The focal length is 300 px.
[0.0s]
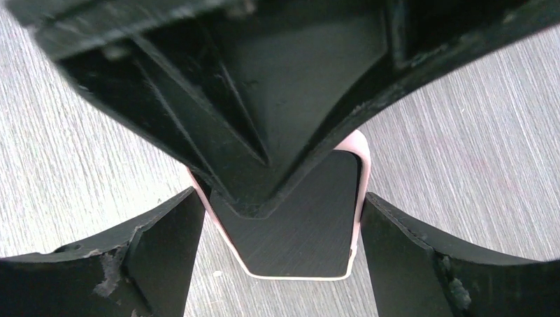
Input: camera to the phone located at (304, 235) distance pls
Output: 14.6 cm.
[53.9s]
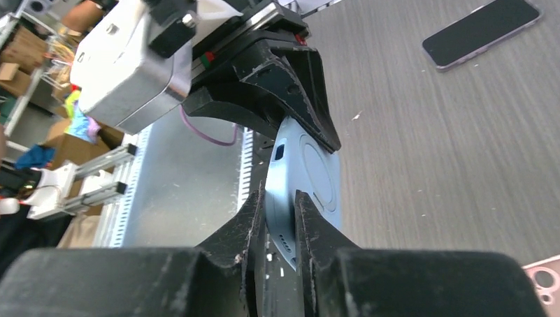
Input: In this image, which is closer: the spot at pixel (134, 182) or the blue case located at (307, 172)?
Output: The blue case located at (307, 172).
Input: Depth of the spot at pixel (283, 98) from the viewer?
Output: 19.2 cm.
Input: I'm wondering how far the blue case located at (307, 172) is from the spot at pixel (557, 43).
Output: 43.8 cm.
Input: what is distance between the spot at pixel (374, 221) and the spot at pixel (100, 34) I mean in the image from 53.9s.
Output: 39.0 cm.
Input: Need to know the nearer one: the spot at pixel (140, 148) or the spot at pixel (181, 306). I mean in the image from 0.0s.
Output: The spot at pixel (181, 306).
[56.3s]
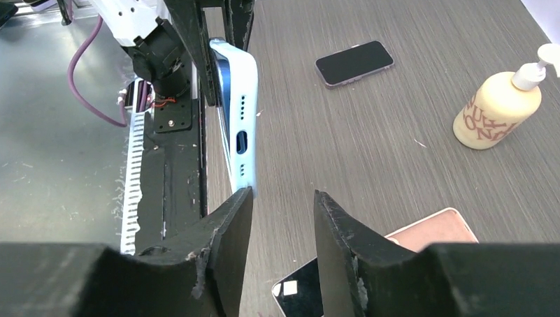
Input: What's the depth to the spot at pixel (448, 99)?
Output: 55.5 cm.
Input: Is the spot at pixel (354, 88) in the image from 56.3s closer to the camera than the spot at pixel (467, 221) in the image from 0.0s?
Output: Nope.
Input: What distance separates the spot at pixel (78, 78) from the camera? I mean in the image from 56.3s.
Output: 63.8 cm.
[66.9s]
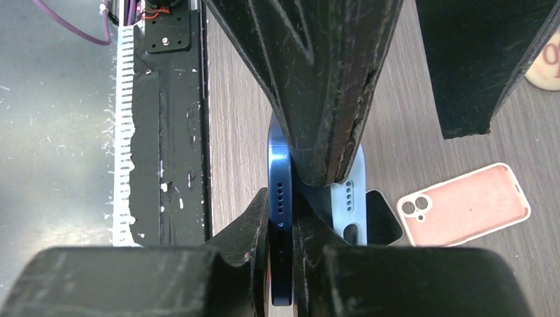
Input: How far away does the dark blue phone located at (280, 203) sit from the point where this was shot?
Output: 9.9 cm.
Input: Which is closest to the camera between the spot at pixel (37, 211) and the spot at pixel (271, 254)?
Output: The spot at pixel (271, 254).
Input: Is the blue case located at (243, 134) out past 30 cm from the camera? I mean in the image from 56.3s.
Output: Nope.
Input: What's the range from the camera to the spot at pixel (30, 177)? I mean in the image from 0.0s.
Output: 21.9 cm.
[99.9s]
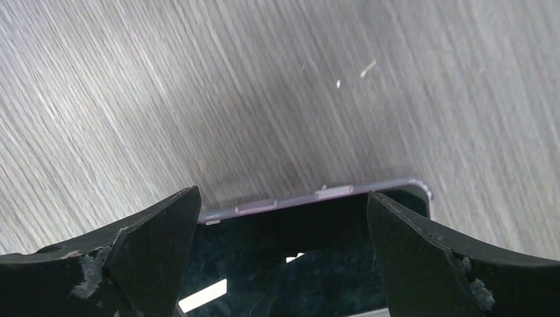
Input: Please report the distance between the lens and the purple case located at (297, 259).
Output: 16.0 cm.
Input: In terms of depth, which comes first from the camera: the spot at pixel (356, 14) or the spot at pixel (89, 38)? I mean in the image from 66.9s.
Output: The spot at pixel (356, 14).
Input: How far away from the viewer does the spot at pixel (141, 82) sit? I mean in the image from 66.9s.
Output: 45.6 cm.
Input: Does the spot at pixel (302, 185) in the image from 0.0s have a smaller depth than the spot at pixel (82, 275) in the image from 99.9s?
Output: Nope.
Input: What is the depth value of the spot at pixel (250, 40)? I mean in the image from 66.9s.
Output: 8.2 cm.
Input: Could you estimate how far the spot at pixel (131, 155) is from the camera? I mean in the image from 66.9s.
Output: 43.4 cm.
